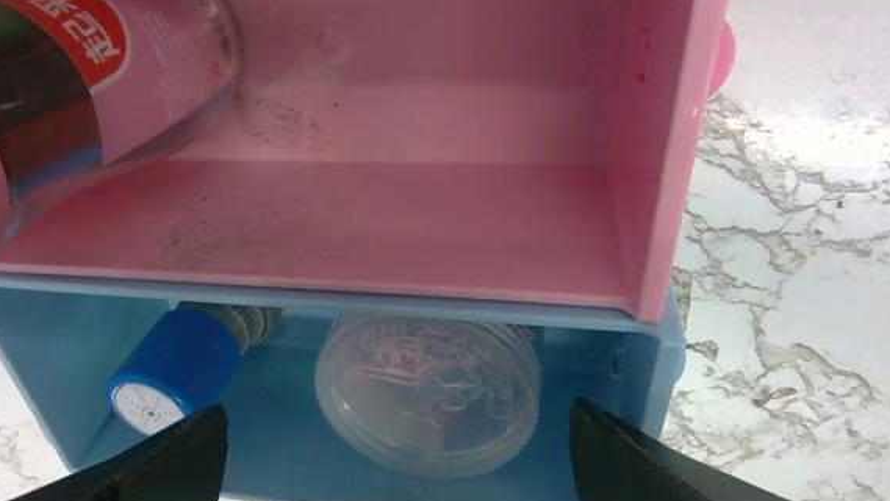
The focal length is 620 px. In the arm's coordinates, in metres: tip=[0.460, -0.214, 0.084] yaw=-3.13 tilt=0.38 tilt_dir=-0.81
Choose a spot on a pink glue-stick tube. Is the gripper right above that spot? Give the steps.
Pink glue-stick tube: pixel (47, 77)
Where the gripper would land: (413, 374)
Offset right in the picture ≈ -0.064 m
Offset up in the picture ≈ 0.077 m
Picture right, in the arm's axes = (cos(yaw), sin(yaw)) = (cos(-3.13), sin(-3.13)) = (-1.000, -0.012)
Picture up, in the arm's axes = (-sin(yaw), cos(yaw)) = (0.012, -1.000)
Move = offset right × picture right + offset up × picture up = -0.064 × (-1.000, -0.012) + 0.077 × (0.012, -1.000) = (0.065, -0.076) m
New position = tip + move = (0.460, -0.214) + (0.065, -0.076) = (0.525, -0.290) m
Length of the move = √(0.065² + (-0.076)²) = 0.100 m
Lined up (within 0.02 m)? 0.100 ≥ 0.02, so no
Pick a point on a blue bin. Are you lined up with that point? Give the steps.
Blue bin: pixel (61, 335)
Where the gripper would land: (413, 374)
Offset right in the picture ≈ -0.099 m
Offset up in the picture ≈ 0.004 m
Picture right, in the arm's axes = (cos(yaw), sin(yaw)) = (cos(-3.13), sin(-3.13)) = (-1.000, -0.012)
Picture up, in the arm's axes = (-sin(yaw), cos(yaw)) = (0.012, -1.000)
Move = offset right × picture right + offset up × picture up = -0.099 × (-1.000, -0.012) + 0.004 × (0.012, -1.000) = (0.099, -0.003) m
New position = tip + move = (0.460, -0.214) + (0.099, -0.003) = (0.559, -0.217) m
Length of the move = √(0.099² + (-0.003)²) = 0.099 m
Lined up (within 0.02 m)? 0.099 ≥ 0.02, so no
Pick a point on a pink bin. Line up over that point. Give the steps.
Pink bin: pixel (448, 129)
Where the gripper would land: (413, 374)
Offset right in the picture ≈ -0.002 m
Offset up in the picture ≈ 0.051 m
Picture right, in the arm's axes = (cos(yaw), sin(yaw)) = (cos(-3.13), sin(-3.13)) = (-1.000, -0.012)
Picture up, in the arm's axes = (-sin(yaw), cos(yaw)) = (0.012, -1.000)
Move = offset right × picture right + offset up × picture up = -0.002 × (-1.000, -0.012) + 0.051 × (0.012, -1.000) = (0.003, -0.051) m
New position = tip + move = (0.460, -0.214) + (0.003, -0.051) = (0.463, -0.265) m
Length of the move = √(0.003² + (-0.051)²) = 0.051 m
Lined up to begin with (within 0.02 m)? 0.051 ≥ 0.02, so no
